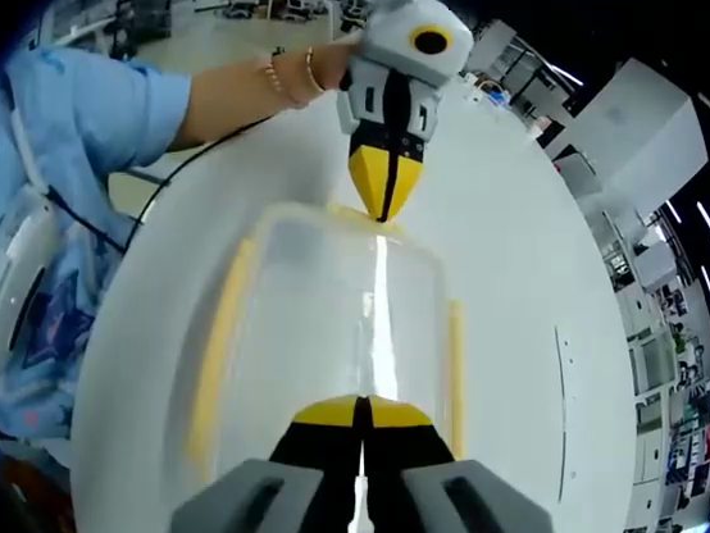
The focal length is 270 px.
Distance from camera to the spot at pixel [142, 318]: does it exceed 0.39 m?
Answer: No
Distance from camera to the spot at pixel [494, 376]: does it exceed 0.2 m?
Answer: Yes
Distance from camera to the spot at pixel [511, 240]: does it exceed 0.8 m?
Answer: No
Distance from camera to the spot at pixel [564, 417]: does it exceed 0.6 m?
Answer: No
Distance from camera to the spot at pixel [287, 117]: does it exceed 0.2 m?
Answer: Yes
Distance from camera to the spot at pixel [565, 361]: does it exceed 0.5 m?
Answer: No
